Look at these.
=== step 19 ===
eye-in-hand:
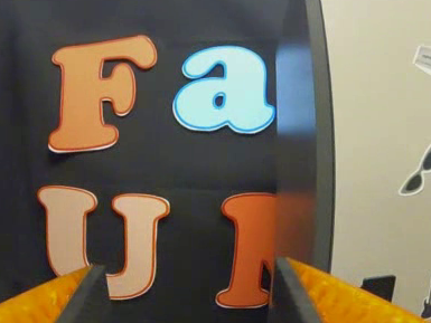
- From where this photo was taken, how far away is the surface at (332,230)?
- 30.8 cm
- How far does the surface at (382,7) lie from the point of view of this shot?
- 32.3 cm
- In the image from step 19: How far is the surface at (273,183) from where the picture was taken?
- 73.4 cm
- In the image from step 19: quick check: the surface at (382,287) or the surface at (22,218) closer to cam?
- the surface at (382,287)
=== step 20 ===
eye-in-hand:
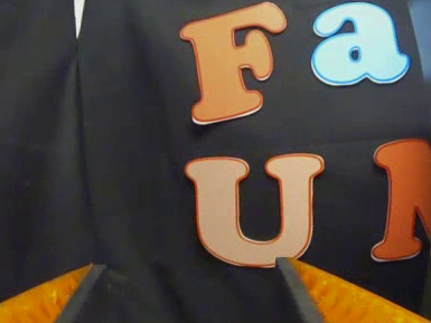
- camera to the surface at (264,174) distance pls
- 79.3 cm
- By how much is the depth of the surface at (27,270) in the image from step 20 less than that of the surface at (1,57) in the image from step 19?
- 12.3 cm
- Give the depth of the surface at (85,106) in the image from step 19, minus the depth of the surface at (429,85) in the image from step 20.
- 22.1 cm
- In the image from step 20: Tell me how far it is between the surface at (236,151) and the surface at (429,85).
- 44.5 cm
